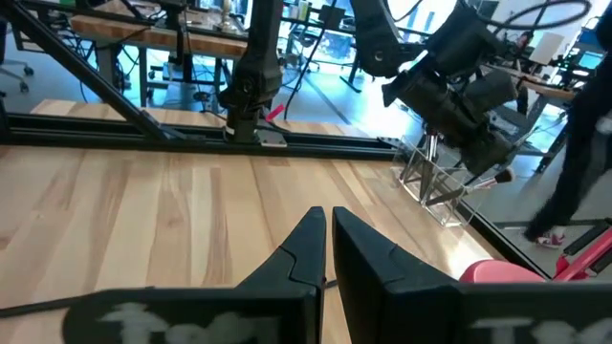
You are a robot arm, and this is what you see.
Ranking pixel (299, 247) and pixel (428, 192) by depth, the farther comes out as pixel (428, 192).
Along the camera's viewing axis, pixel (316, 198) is 50.1 centimetres out.
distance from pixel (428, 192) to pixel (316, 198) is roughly 20.7 centimetres
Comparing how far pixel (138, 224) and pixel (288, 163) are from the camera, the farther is pixel (288, 163).
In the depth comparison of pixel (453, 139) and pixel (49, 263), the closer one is pixel (49, 263).
